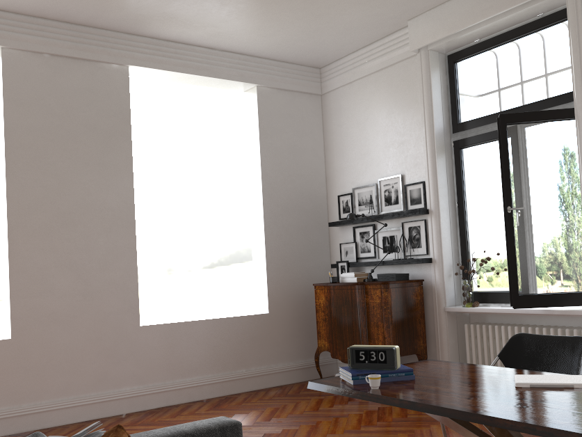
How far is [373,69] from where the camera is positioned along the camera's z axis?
7.37 metres

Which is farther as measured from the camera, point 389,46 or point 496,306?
point 389,46

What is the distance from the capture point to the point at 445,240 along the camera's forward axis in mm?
6585

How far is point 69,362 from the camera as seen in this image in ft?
19.5

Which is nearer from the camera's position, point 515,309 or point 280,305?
point 515,309

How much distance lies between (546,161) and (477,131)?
107 cm

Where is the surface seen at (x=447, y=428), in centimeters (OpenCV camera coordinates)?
(129, 174, 507)

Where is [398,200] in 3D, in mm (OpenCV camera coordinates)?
(1214, -206, 7014)

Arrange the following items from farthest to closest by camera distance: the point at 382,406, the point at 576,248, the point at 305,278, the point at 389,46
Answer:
the point at 305,278 > the point at 389,46 > the point at 382,406 > the point at 576,248

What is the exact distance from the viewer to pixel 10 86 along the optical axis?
5901mm

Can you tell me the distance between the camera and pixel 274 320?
7.41m

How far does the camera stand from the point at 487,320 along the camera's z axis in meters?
6.54

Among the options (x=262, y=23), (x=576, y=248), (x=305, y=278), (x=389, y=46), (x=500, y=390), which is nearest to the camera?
(x=500, y=390)

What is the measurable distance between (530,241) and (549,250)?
18 centimetres

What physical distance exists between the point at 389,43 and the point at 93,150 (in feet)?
11.5

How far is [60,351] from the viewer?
590 centimetres

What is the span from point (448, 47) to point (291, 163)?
2.29 m

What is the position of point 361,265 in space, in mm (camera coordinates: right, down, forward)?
(829, 557, 7303)

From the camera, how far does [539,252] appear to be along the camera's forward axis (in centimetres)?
554

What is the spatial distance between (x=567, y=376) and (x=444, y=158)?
3904 millimetres

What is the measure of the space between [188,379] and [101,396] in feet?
3.21

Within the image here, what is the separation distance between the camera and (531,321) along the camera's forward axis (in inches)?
241

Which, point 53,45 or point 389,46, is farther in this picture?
point 389,46
